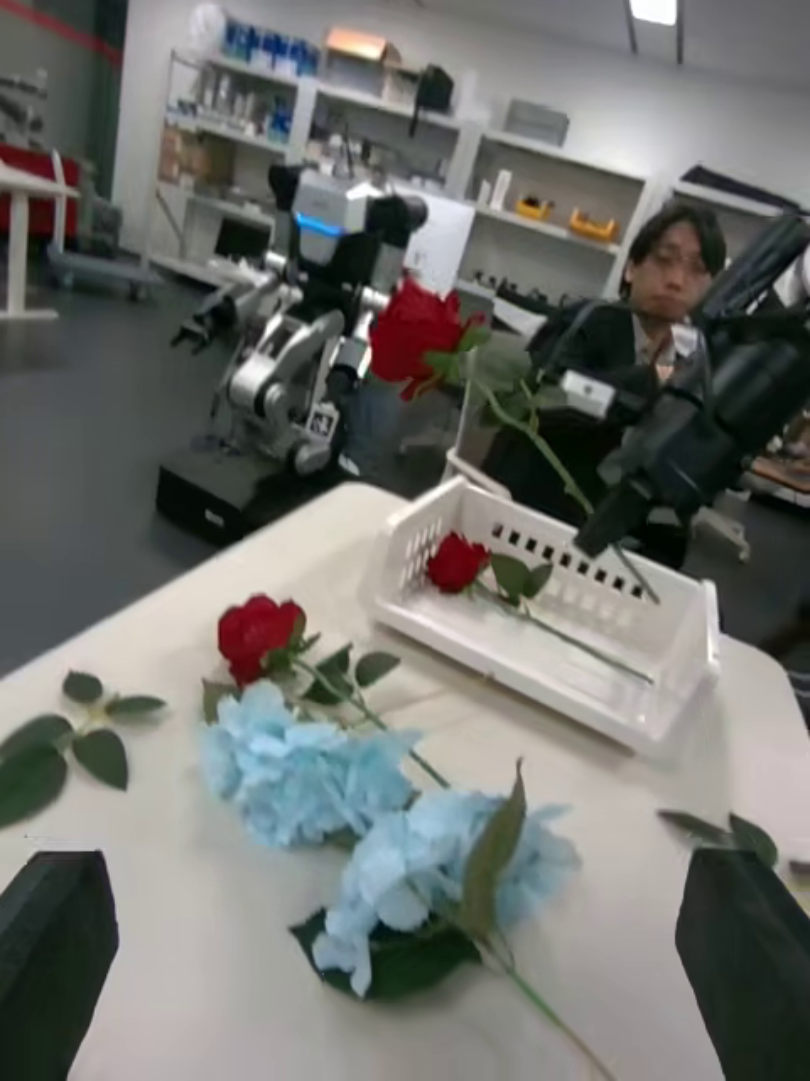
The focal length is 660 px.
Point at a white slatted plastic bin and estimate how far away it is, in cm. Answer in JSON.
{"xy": [679, 644], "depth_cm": 80.9}
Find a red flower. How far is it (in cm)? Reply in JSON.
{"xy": [454, 564], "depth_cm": 82.5}
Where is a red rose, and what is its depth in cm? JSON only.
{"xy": [400, 340], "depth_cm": 52.0}
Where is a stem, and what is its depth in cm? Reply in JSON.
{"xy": [355, 700], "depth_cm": 59.8}
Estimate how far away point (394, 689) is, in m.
0.659
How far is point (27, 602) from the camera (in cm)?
182.0
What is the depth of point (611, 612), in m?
0.879
